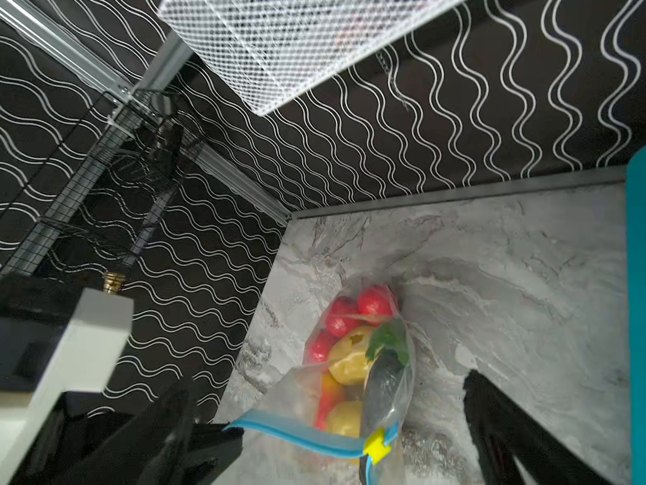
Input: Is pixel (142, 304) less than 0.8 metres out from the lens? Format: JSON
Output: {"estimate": true}
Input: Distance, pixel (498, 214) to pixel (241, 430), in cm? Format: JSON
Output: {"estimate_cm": 39.6}
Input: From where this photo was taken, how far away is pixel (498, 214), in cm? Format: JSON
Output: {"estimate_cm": 38.0}
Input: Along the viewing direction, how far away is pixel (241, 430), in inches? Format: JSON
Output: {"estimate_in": 7.0}
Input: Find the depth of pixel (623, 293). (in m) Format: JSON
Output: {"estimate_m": 0.265}
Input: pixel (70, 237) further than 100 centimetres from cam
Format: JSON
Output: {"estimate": false}
